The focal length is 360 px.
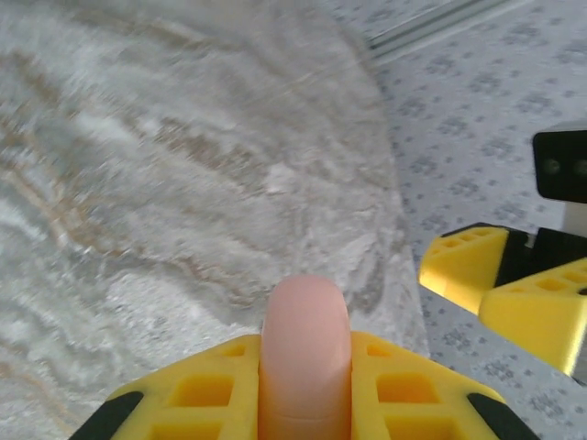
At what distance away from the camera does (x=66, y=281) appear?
0.194 meters

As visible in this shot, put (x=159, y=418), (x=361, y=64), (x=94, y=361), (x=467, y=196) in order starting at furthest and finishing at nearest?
(x=467, y=196)
(x=361, y=64)
(x=94, y=361)
(x=159, y=418)

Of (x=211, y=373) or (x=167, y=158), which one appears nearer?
(x=211, y=373)

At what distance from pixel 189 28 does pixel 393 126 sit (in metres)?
0.505

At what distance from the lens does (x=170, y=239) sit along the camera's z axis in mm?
251

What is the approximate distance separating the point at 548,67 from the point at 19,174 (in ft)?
2.287

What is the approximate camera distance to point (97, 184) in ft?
0.706

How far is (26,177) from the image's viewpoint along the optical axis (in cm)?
18.6

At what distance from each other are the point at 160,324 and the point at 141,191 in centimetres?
8.9

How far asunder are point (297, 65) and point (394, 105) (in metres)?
0.346

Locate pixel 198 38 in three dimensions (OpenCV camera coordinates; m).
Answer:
(-0.078, -0.151, 0.298)

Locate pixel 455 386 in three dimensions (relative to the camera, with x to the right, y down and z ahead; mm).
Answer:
(28, 29, 61)

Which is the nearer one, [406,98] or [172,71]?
[172,71]

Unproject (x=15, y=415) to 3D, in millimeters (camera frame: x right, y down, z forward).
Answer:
(-131, 92, 169)

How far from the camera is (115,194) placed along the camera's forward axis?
223mm

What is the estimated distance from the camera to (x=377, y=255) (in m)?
0.527

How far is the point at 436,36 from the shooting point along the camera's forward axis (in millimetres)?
641

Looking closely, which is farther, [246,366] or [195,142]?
[195,142]

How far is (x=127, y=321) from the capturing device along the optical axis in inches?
8.58

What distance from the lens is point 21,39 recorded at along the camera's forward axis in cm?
19.3

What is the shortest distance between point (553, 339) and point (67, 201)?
23.6 cm

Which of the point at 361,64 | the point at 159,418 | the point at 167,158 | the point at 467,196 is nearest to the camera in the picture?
the point at 159,418

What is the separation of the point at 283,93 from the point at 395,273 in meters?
0.336
